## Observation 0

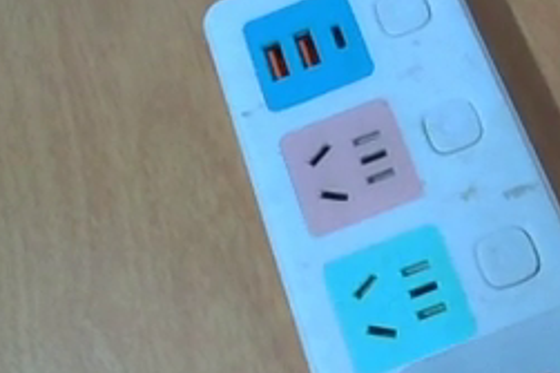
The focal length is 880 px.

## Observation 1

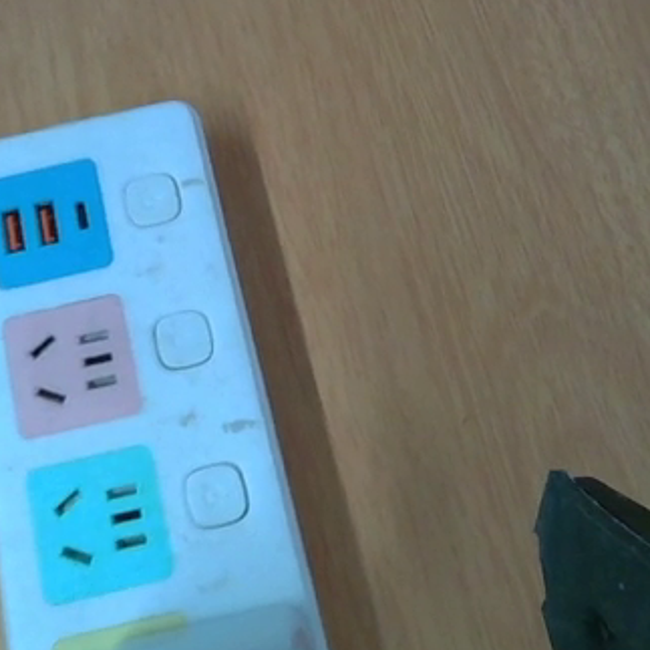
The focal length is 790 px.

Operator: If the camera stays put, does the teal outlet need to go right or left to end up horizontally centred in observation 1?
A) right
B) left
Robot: A)
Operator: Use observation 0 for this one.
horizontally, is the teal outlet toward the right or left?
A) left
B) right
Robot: B)
